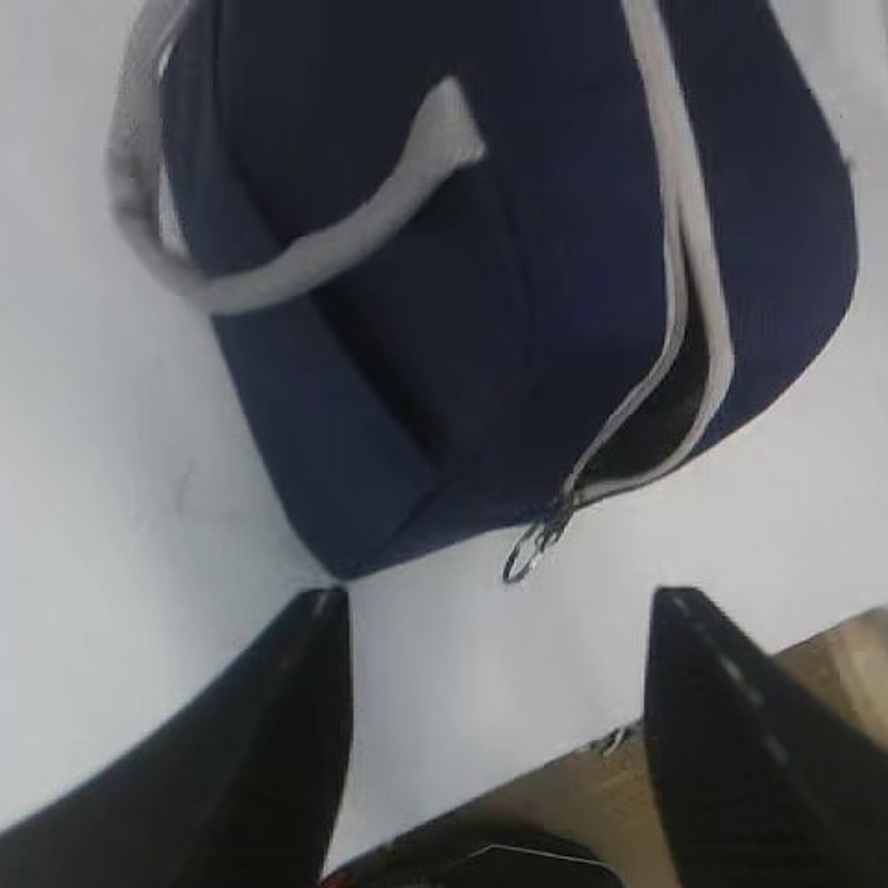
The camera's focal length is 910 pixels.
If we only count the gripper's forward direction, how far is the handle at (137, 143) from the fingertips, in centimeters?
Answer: Still 31.9 cm.
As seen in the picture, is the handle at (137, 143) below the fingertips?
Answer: No.
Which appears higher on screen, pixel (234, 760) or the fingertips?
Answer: The fingertips are higher in the image.
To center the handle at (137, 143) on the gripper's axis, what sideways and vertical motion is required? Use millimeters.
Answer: Move the gripper 158 mm to the left and 39 mm up.
